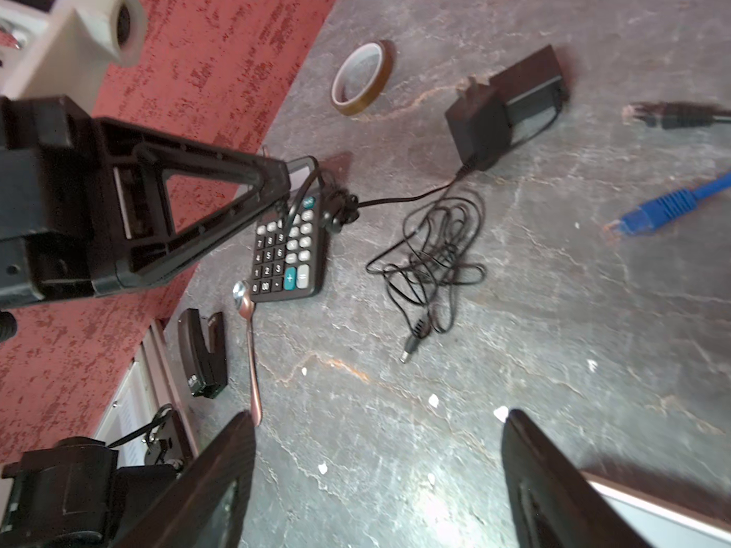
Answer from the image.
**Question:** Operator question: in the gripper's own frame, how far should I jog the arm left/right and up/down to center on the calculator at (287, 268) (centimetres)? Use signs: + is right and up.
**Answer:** -9, -12

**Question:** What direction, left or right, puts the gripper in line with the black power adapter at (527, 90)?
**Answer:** right

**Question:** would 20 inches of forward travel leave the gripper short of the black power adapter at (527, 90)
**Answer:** No.

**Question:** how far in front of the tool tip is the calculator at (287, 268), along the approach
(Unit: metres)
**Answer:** 0.27

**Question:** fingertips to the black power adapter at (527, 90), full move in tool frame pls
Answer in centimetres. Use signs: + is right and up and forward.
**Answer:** 12, 6, 21

